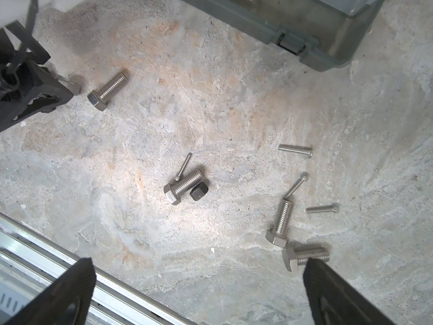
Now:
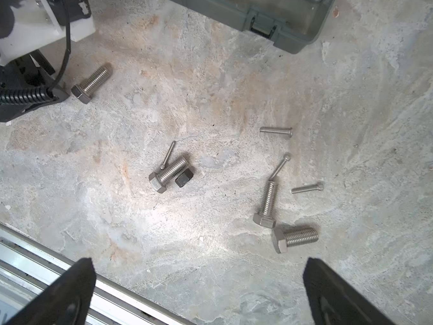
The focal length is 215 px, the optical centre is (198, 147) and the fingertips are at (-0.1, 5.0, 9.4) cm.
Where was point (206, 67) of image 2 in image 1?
[226, 79]
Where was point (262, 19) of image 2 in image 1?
[292, 38]
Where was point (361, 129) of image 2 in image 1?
[383, 154]
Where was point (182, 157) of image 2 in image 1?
[198, 170]
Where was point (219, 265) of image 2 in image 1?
[229, 276]
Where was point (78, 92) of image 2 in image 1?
[95, 100]
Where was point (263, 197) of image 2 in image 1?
[276, 214]
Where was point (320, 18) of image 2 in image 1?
[355, 40]
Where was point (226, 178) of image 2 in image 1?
[240, 193]
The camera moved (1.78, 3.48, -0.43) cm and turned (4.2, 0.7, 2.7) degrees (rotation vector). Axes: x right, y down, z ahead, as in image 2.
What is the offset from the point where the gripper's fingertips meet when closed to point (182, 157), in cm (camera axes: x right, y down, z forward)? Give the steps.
Match in image 1: (198, 170)
Lens distortion: small
Without the rotation = (198, 170) rotated by (-4.2, -0.7, -2.7) degrees = (197, 186)
Parallax in y = 186 - 157 = 29 px
Pixels from centre = 186 - 147 = 39 px
Depth = (focal length * move down - pixels from centre * move ahead) / parallax = (215 * 3.48 - 39 * (-0.43)) / 29 = (748.2 - (-16.77)) / 29 = 764.97 / 29 = 26.4 cm
Right of the camera = (x - centre x) * depth / focal length = (182 - 198) * 26.4 / 215 = -2.0 cm
Down from the camera = (y - centre y) * depth / focal length = (157 - 147) * 26.4 / 215 = 1.2 cm
From the fingertips = (right, down, depth) - fingertips = (-2.0, 1.2, 26.4) - (-0.1, 5.0, 9.4) = (-1.9, -3.8, 17.0) cm
Between the fingers? no
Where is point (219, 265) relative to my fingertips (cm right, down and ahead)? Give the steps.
Match in image 1: (229, 276)
Lens distortion: small, but non-square pixels can throw off triangulation
Depth by eye: about 27.6 cm
Right of the camera: about 2.8 cm
Down from the camera: about 14.2 cm
From the fingertips = (right, down, depth) - fingertips = (2.8, 14.2, 27.6) - (-0.1, 5.0, 9.4) = (2.9, 9.2, 18.2) cm
Between the fingers? no
